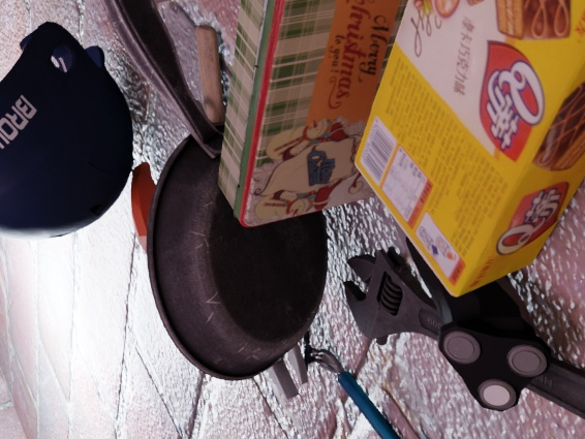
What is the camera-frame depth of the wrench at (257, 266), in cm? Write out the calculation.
Opposite edges: (224, 100), (224, 380)
Actual span parallel to the image plane ≈ 24.6 cm
Span in pixels = 380 - 100 = 280 px
Focal length ≈ 950 px
Depth = focal length · actual span / span in pixels = 950 · 24.6 / 280 = 83.5 cm
